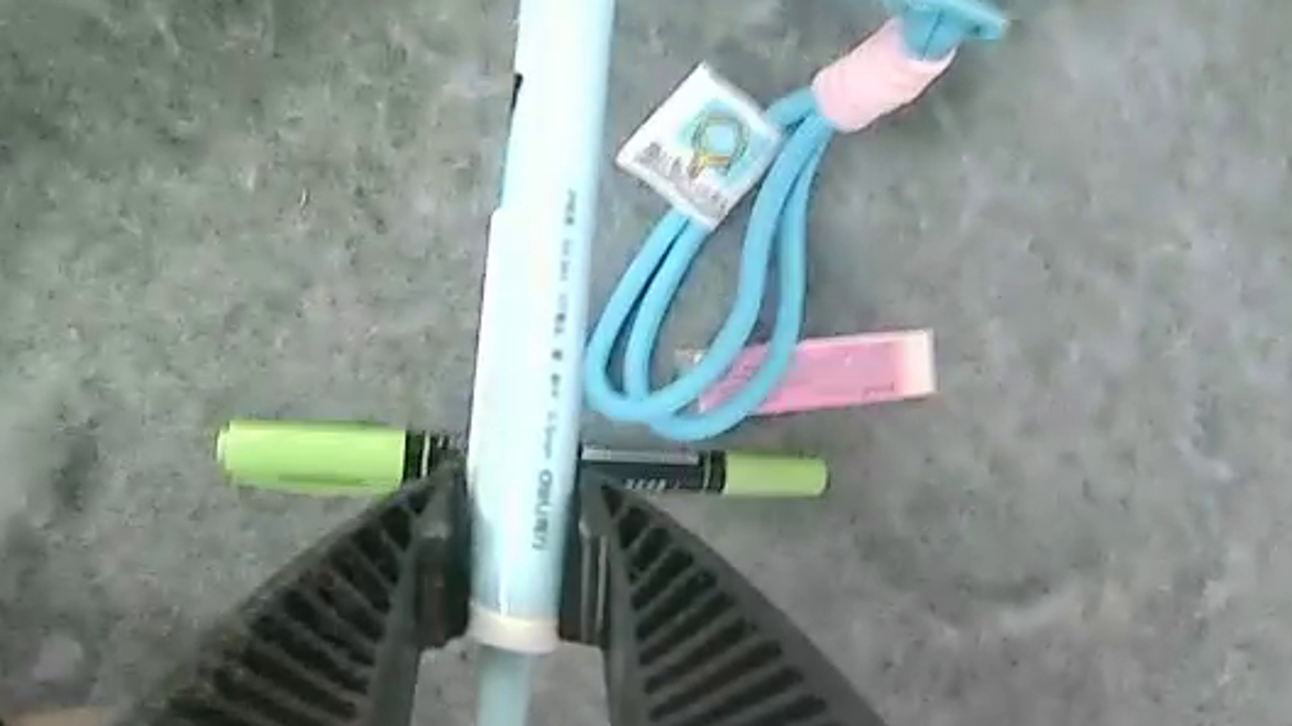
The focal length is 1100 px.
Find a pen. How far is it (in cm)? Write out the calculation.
Location: (560, 111)
Opposite edges: (490, 241), (590, 250)
Size in the image = √((590 − 490)² + (250 − 241)²) = 100 px
Real size ≈ 1.2 cm
Depth = focal length × real size / size in the image = 1100 × 1.2 / 100 = 13.2 cm
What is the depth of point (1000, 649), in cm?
27.6
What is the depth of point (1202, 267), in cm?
28.0
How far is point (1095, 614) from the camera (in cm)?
28.0
